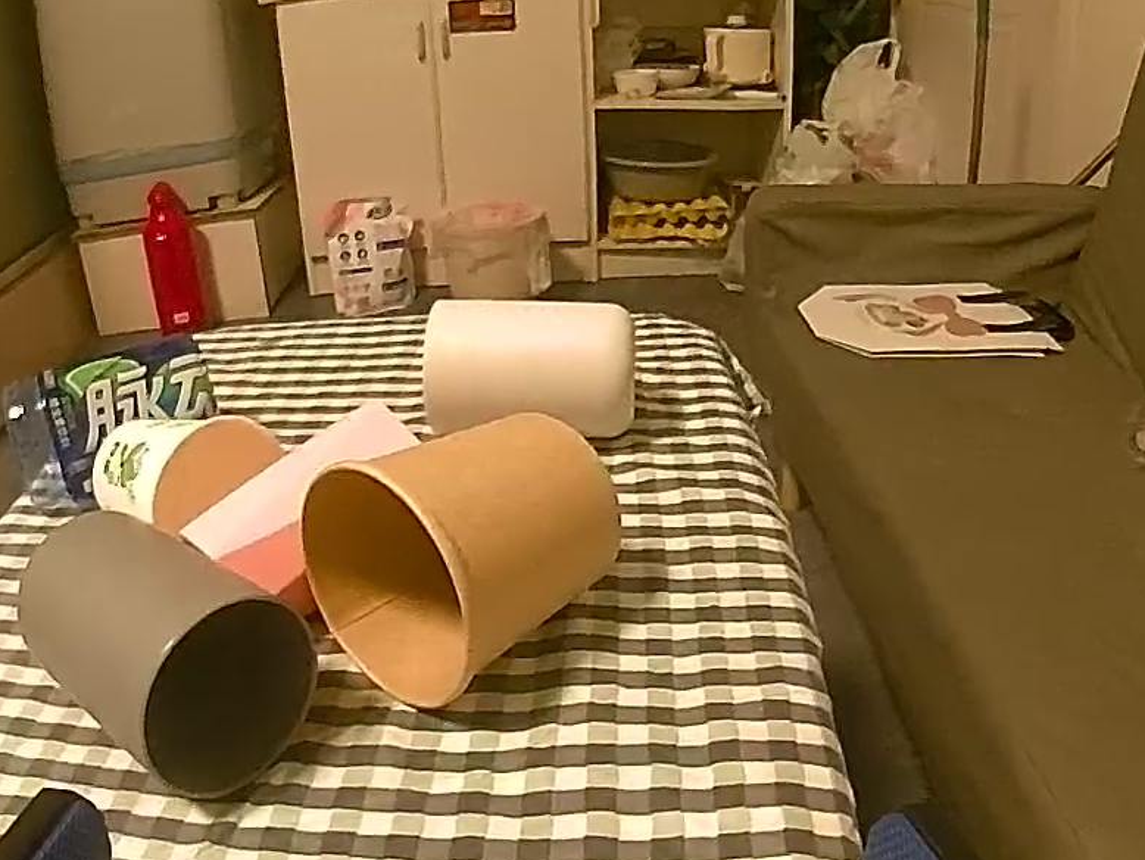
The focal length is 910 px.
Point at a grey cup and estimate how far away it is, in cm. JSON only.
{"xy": [200, 689], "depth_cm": 30.0}
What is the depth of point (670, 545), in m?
0.383
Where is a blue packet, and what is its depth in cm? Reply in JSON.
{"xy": [62, 417], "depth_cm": 41.2}
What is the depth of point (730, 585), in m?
0.356
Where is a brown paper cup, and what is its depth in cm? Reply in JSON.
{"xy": [446, 550], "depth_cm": 26.5}
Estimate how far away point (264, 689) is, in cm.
30.0
